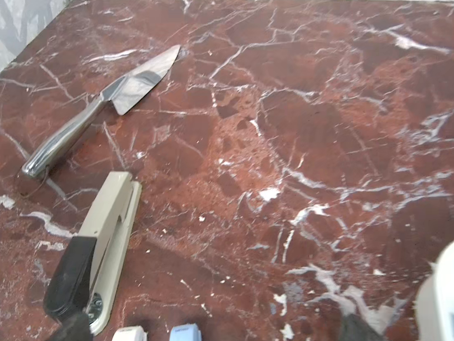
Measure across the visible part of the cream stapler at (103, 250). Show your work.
True size ≈ 5.6 cm
Opposite edges: (72, 238), (123, 258)
Apparent size = √((123 - 72)² + (258 - 238)²) = 55 px
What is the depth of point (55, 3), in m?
0.674
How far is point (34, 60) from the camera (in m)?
0.535
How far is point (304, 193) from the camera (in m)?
0.298
